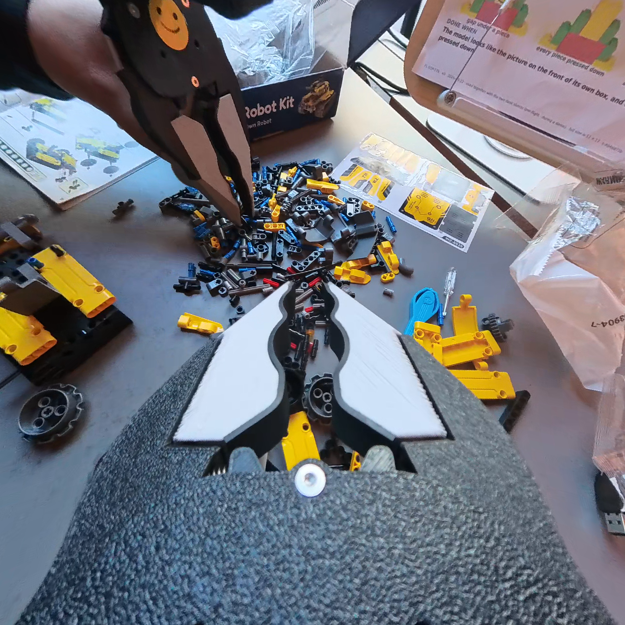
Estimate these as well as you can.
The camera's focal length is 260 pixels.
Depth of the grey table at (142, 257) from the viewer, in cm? About 25.9 cm.
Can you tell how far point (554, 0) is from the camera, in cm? About 24.7 cm.
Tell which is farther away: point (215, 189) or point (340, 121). Point (340, 121).
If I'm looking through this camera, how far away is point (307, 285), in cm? About 25.8 cm.
